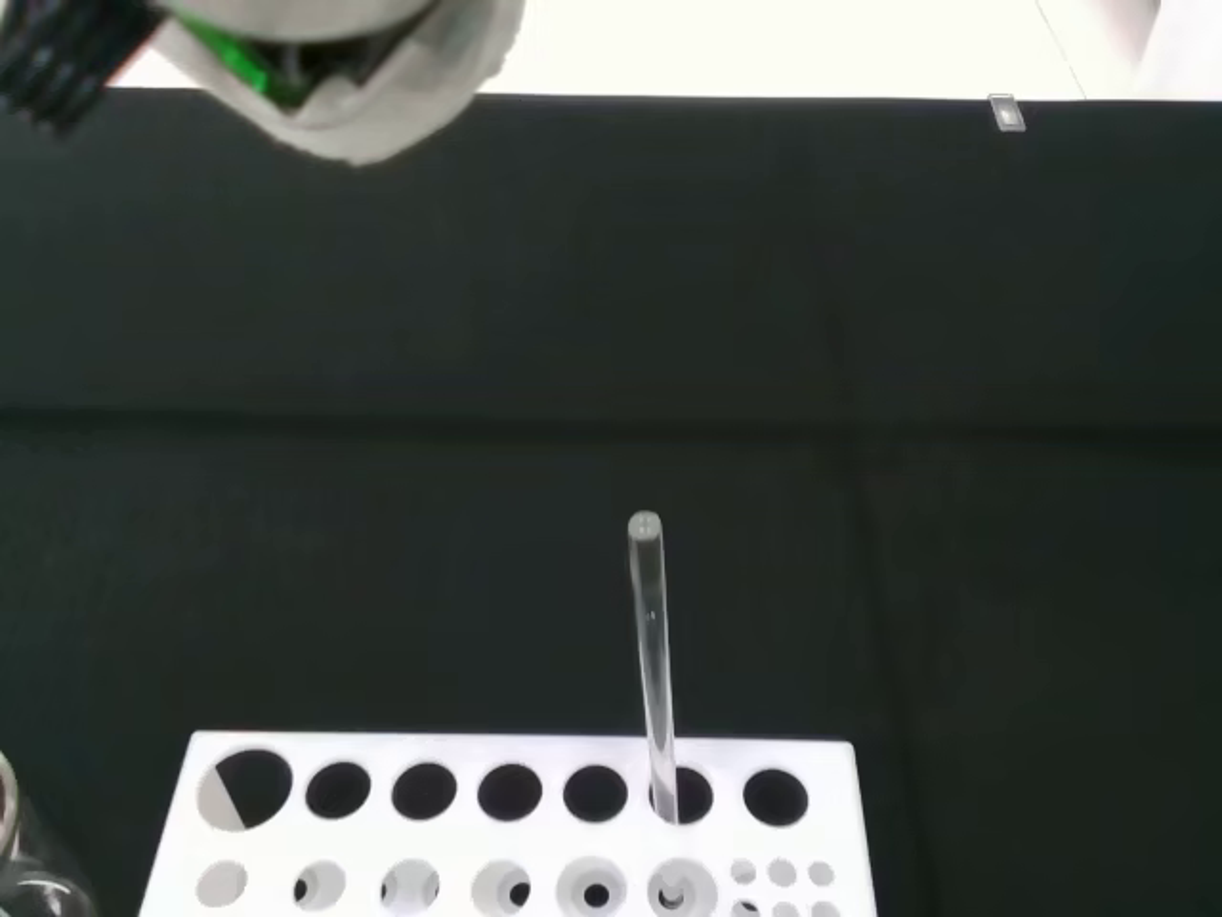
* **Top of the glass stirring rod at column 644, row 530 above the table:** 0.25 meters.
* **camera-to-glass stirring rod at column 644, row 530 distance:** 0.26 meters.
